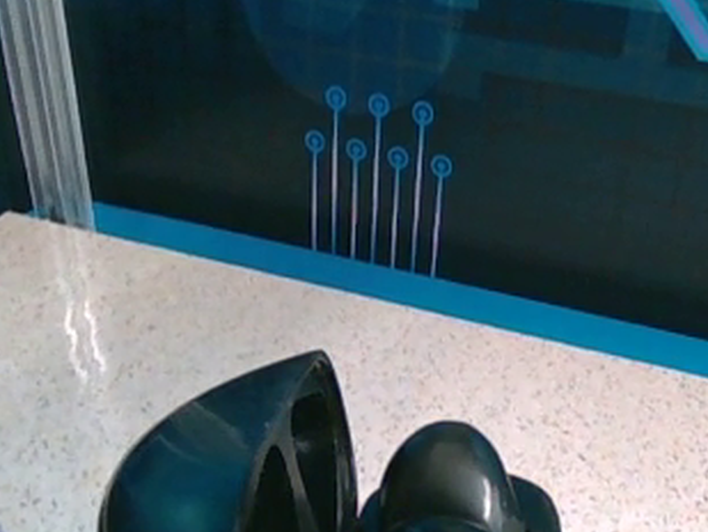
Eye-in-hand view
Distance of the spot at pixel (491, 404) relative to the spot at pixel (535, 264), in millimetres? Around 171 mm.
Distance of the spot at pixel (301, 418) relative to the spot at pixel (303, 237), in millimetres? Around 711 mm.
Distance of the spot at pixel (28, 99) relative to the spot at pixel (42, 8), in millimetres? Around 78 mm.
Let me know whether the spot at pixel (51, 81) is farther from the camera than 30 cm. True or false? True.
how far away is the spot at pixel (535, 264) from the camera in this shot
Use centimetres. That's 70.7 cm.
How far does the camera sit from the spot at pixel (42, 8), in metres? I'd estimate 0.786 m.
